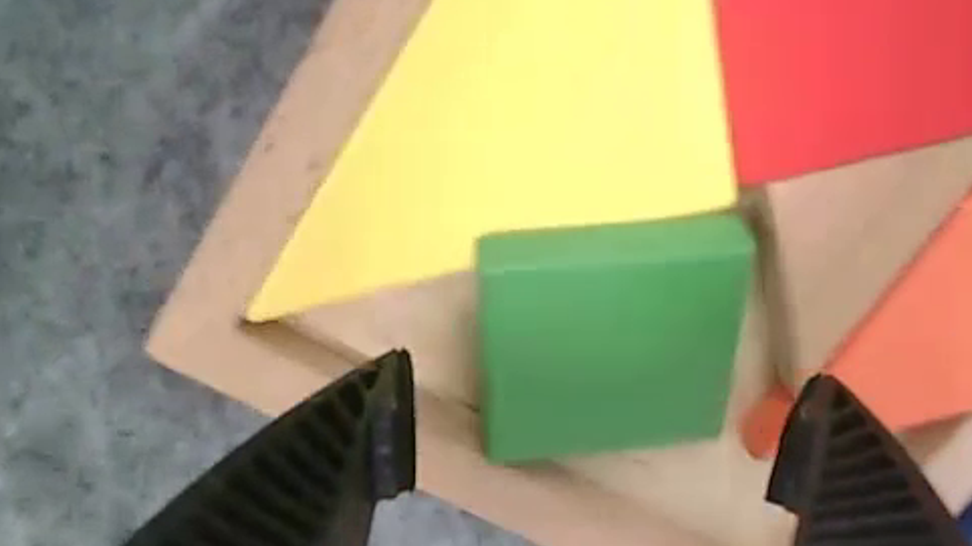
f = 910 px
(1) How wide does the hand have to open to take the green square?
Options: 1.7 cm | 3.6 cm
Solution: 3.6 cm
